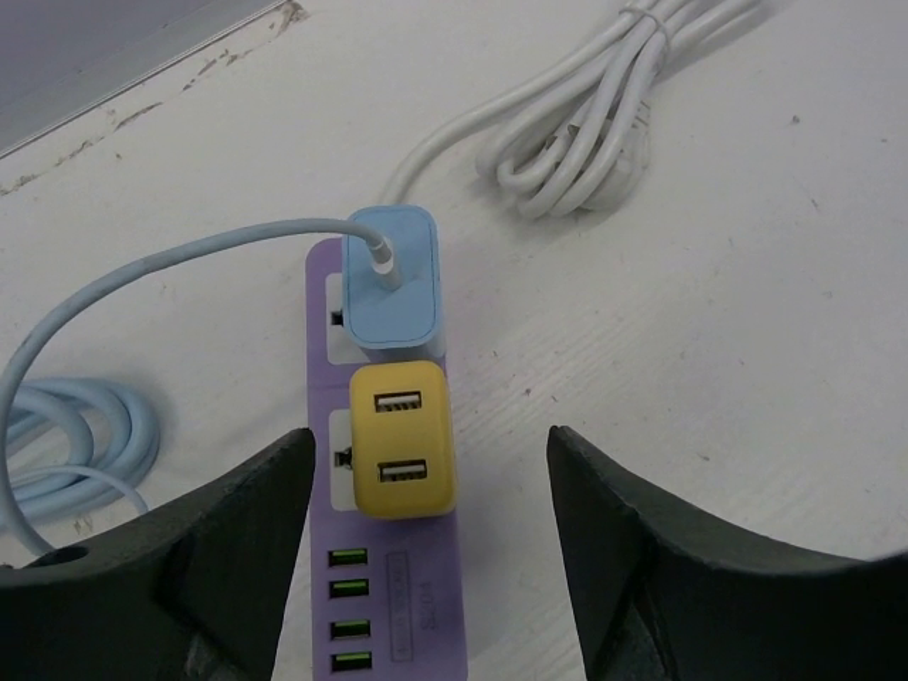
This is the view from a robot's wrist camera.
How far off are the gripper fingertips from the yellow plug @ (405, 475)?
1.4 cm

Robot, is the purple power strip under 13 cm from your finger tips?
Yes

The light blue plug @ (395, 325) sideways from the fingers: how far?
1.0 cm to the left

